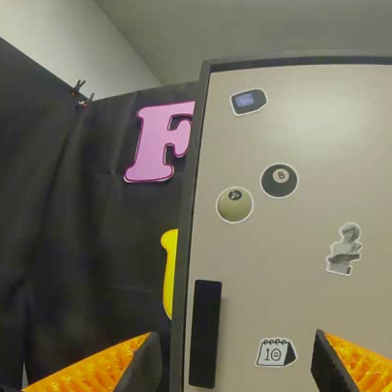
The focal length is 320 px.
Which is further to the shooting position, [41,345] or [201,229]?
[41,345]

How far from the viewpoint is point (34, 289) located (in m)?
0.880

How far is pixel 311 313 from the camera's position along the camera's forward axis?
0.293m

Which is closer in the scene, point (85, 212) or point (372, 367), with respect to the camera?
point (372, 367)

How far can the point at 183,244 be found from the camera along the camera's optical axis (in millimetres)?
376

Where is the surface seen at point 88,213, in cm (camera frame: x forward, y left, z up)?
(97.6, 34.6, -6.0)

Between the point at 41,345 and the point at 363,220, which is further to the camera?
the point at 41,345

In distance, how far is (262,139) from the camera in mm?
385

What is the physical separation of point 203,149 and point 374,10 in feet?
8.229

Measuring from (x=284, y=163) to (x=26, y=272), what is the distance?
90.7cm

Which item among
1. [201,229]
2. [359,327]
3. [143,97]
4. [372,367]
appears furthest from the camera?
[143,97]

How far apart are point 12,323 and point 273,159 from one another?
937 mm

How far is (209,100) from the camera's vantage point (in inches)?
17.46

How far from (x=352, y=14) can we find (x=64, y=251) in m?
2.649

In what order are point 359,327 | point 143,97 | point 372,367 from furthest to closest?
point 143,97 → point 359,327 → point 372,367

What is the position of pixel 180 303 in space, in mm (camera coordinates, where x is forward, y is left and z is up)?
(348, 21, -141)

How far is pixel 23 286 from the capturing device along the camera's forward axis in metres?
0.870

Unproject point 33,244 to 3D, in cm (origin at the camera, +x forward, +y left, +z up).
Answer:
(94.6, 54.5, -17.2)

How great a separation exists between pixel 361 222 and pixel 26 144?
3.626 feet

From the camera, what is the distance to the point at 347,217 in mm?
312

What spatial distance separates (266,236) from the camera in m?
0.342

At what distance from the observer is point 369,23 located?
1932mm

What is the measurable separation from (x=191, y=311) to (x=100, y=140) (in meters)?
0.929
